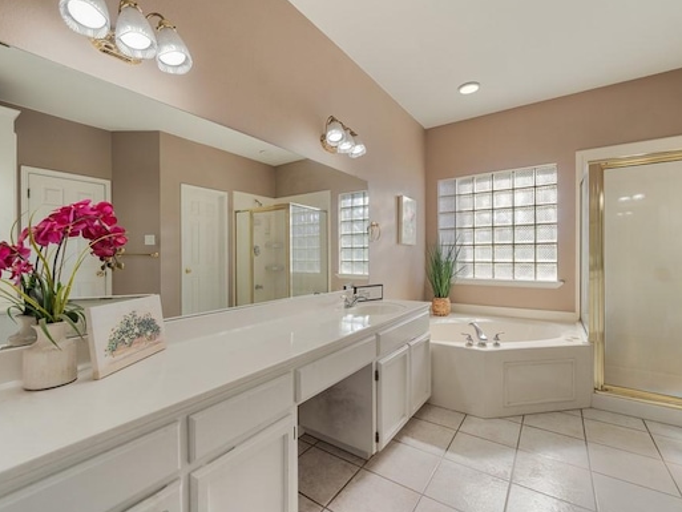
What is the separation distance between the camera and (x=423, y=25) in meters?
2.00

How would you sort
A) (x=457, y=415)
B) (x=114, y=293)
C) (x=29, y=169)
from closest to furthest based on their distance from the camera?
(x=29, y=169), (x=114, y=293), (x=457, y=415)

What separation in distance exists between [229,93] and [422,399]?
2148 mm

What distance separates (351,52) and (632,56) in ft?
6.57

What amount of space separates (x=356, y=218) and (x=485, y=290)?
1.76 meters

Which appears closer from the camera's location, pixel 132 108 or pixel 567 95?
pixel 132 108

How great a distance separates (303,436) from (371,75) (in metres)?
2.65

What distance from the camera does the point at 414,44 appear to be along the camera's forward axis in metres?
2.17

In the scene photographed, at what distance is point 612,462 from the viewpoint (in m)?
1.76

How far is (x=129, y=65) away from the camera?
3.58ft

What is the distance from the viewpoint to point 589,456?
1805 millimetres

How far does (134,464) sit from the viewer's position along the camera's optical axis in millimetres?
655

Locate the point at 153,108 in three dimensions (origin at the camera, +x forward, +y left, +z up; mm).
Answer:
(1170, 710, 554)

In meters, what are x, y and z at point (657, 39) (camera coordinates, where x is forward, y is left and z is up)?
(2.20, -2.07, 1.42)

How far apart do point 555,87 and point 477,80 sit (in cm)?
71

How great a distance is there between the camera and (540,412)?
230 centimetres

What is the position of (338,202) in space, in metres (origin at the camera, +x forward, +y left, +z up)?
(2.21, 0.03, 0.37)

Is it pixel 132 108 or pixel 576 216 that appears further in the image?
pixel 576 216

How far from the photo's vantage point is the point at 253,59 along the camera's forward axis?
61.1 inches

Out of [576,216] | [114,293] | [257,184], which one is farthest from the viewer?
[576,216]

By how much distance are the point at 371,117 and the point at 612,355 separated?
8.60ft

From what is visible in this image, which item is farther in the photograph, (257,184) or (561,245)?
(561,245)

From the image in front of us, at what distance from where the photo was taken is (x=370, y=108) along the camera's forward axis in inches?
99.5
